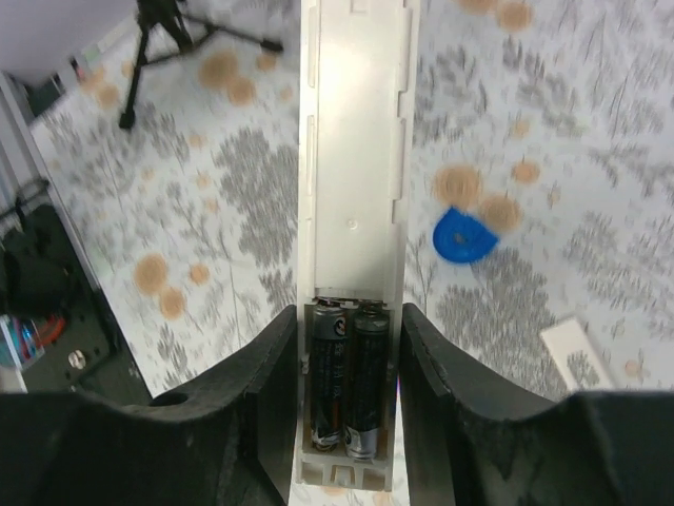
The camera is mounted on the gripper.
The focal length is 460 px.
the remote control at pixel (354, 158) z distance from camera ... 11 centimetres
viewer distance to pixel (608, 295) ... 33 centimetres
less depth (pixel (634, 157) vs pixel (414, 401)) ... pixel (414, 401)
depth of pixel (361, 55) ... 11 centimetres
